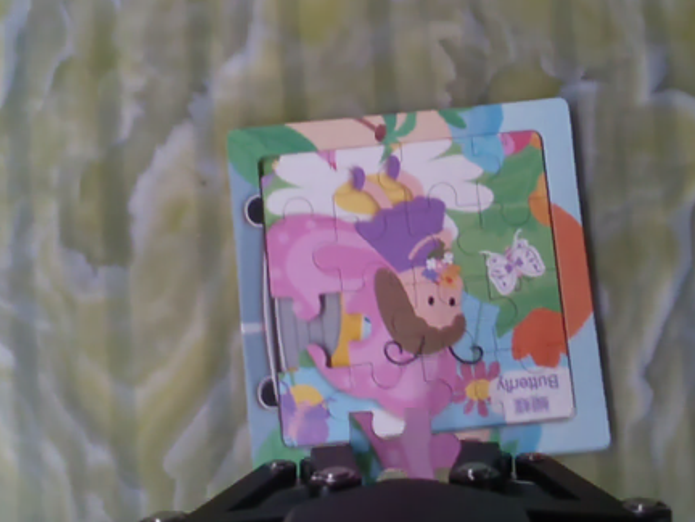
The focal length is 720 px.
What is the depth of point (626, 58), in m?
0.317
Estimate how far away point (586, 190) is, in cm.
31.2
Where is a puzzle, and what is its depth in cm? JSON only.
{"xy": [425, 318], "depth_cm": 30.1}
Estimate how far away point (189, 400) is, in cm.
30.3
